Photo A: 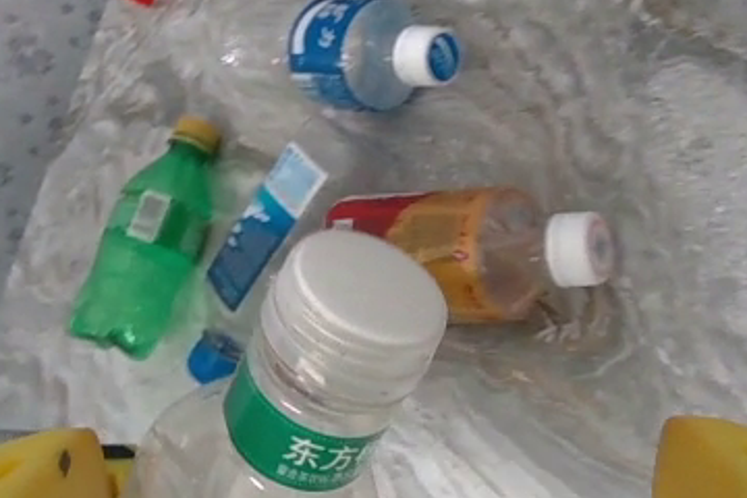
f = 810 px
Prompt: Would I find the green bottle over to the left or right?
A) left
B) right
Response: A) left

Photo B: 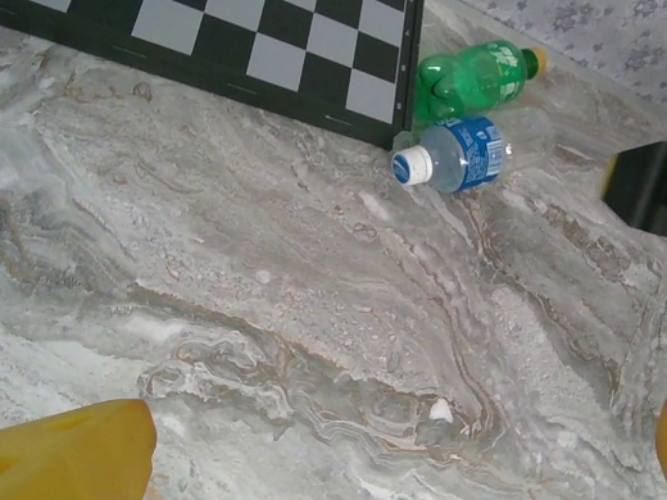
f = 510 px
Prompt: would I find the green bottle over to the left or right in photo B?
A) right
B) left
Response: A) right

